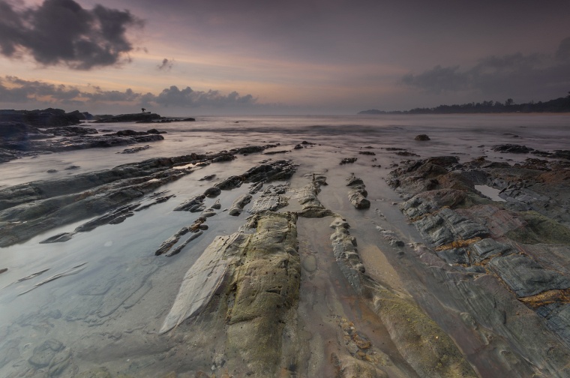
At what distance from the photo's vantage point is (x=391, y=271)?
6.38m

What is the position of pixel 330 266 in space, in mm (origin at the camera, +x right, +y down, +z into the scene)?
(1294, 2214, 6500)

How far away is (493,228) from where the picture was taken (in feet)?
23.4

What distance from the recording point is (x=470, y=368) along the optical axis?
366cm

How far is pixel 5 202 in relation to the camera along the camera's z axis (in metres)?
10.2

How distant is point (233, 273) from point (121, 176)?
13779 mm

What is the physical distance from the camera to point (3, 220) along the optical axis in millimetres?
8859

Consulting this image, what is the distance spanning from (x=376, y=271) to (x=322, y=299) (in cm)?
202

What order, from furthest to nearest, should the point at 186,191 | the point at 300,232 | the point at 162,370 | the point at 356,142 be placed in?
1. the point at 356,142
2. the point at 186,191
3. the point at 300,232
4. the point at 162,370

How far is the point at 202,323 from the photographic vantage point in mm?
4594

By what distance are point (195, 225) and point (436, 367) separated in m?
8.16

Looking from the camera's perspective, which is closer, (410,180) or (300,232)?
(300,232)

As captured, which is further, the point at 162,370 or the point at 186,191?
the point at 186,191

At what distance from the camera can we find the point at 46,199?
10812 millimetres

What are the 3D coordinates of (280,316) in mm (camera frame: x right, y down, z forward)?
(-97, 2542, 4531)

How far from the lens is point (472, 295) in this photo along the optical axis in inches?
211

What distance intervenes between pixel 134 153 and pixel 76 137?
1977 centimetres

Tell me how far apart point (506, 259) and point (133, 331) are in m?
8.83

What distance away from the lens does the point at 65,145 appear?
94.5 ft

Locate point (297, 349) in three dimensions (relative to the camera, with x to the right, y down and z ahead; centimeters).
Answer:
(22, 285, 406)

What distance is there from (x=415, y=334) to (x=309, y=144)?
32546 millimetres

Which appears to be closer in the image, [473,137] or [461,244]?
[461,244]

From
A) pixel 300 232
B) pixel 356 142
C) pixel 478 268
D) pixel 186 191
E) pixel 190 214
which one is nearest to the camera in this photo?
pixel 478 268
